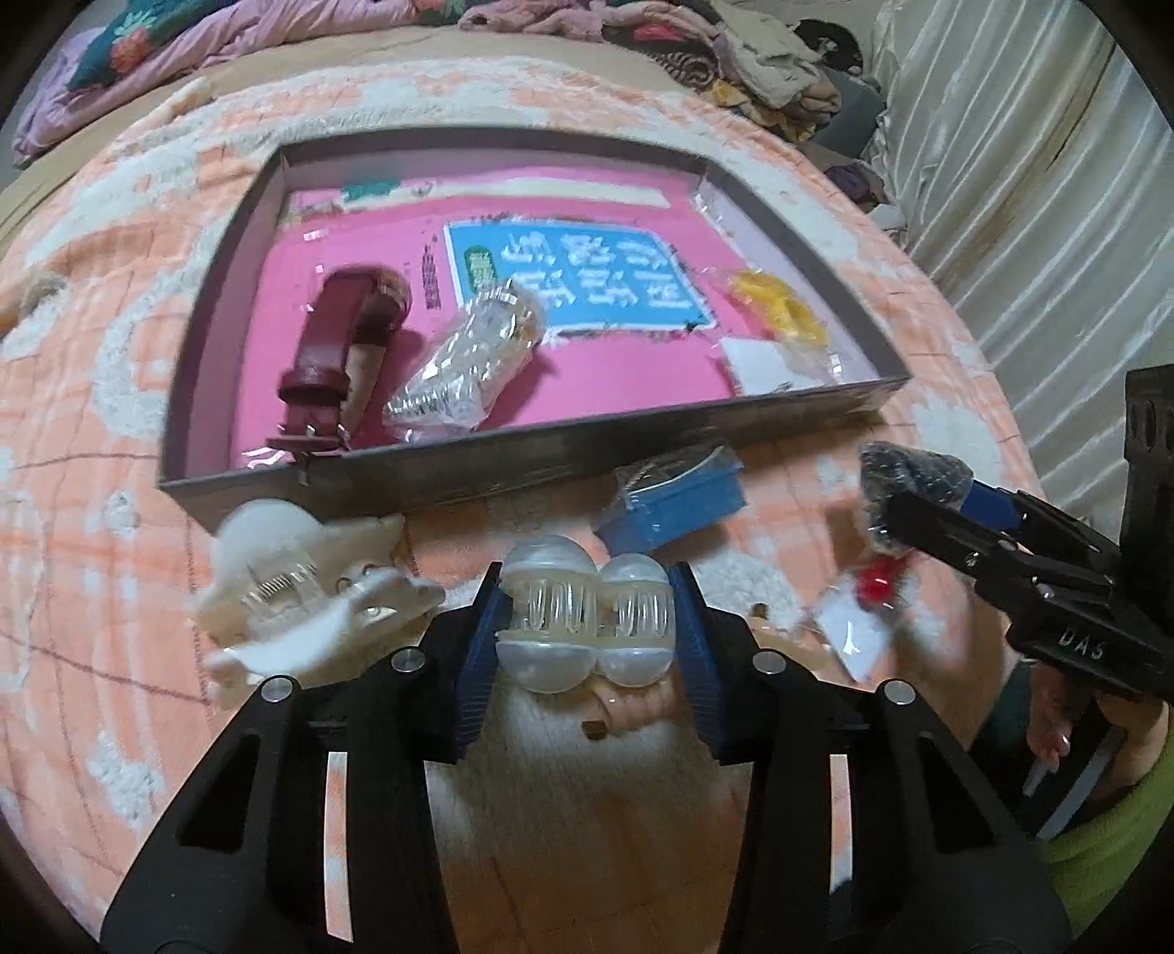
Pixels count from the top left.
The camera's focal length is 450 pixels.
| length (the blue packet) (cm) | 5.2 |
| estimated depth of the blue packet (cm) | 12.8 |
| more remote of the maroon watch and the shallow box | shallow box |
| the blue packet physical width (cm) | 2.4 |
